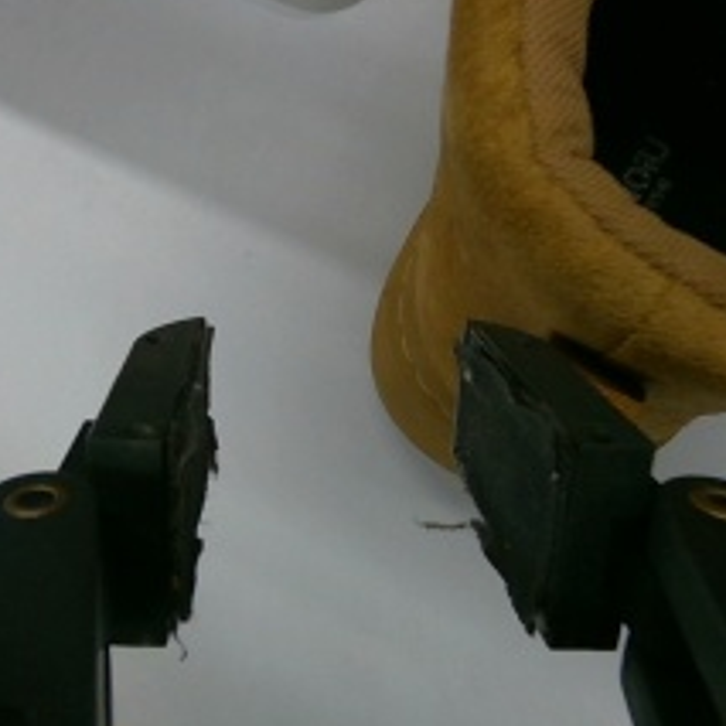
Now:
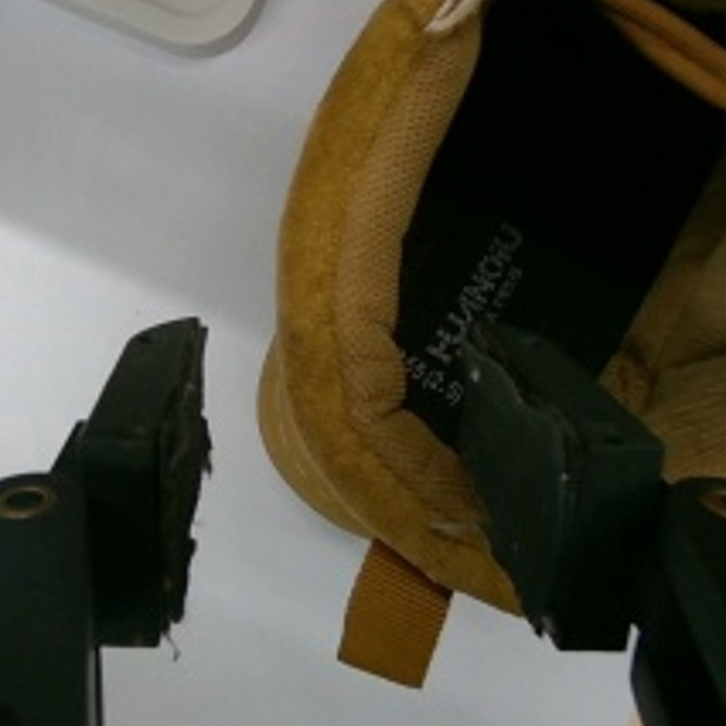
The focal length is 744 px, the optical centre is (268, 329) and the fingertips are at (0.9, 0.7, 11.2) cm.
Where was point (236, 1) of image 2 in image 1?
out of view
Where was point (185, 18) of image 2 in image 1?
out of view
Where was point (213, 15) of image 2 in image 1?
out of view
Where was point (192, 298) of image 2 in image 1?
[303, 242]
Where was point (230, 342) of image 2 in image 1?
[337, 287]
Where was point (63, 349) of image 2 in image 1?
[167, 289]
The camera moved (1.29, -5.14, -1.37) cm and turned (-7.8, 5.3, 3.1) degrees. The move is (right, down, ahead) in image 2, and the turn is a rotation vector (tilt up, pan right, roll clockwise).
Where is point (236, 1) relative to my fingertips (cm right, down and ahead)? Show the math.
In image 1: out of view, so can't triangulate
Depth by eye ≈ 23.9 cm
Right of the camera = (x - centre x) × depth / focal length = (236 - 268) × 23.9 / 744 = -1.0 cm
Down from the camera = (y - centre y) × depth / focal length = (1 - 329) × 23.9 / 744 = -10.5 cm
From the fingertips = (right, down, depth) - fingertips = (-1.0, -10.5, 23.9) - (0.9, 0.7, 11.2) = (-1.9, -11.2, 12.7) cm
If I closed now, would that point be between the fingertips? no
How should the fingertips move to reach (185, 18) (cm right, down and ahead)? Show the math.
In image 1: out of view, so can't triangulate
Depth by eye ≈ 24.1 cm
Right of the camera = (x - centre x) × depth / focal length = (185 - 268) × 24.1 / 744 = -2.7 cm
Down from the camera = (y - centre y) × depth / focal length = (18 - 329) × 24.1 / 744 = -10.1 cm
From the fingertips = (right, down, depth) - fingertips = (-2.7, -10.1, 24.1) - (0.9, 0.7, 11.2) = (-3.6, -10.8, 12.9) cm
If I closed now, would that point be between the fingertips? no
